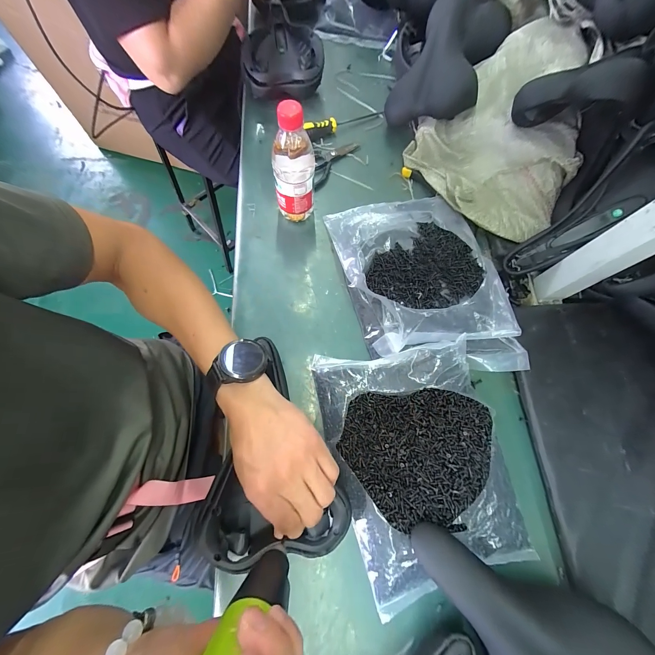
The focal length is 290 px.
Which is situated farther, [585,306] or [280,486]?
[585,306]

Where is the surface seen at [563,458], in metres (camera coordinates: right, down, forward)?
(0.320, 0.178, 0.387)

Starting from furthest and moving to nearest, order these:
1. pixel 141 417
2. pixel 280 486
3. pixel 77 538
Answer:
1. pixel 141 417
2. pixel 77 538
3. pixel 280 486

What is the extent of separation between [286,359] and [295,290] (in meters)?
0.12

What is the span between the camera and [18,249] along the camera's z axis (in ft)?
0.75

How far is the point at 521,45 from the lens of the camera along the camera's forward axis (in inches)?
20.50

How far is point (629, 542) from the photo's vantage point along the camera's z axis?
0.35 metres

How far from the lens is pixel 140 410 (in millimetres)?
376

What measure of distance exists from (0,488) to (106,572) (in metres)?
0.26

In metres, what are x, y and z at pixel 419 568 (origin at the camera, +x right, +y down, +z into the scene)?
(0.107, 0.280, 0.331)

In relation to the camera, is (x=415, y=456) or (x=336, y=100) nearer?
(x=415, y=456)

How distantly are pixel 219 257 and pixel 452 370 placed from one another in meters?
1.21

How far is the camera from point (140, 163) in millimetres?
1405

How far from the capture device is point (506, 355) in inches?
16.65

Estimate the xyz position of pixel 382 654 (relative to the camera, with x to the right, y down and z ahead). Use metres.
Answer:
(0.062, 0.366, 0.319)

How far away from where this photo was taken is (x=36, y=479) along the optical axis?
0.27 metres

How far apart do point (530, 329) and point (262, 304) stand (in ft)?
1.38

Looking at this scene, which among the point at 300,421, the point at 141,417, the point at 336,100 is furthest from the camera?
the point at 336,100

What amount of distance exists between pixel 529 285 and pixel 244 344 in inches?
18.52

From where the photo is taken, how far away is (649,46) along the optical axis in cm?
38.9

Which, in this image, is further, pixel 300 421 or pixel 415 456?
pixel 415 456

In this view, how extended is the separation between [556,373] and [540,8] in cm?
78.2

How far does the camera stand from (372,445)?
380 mm
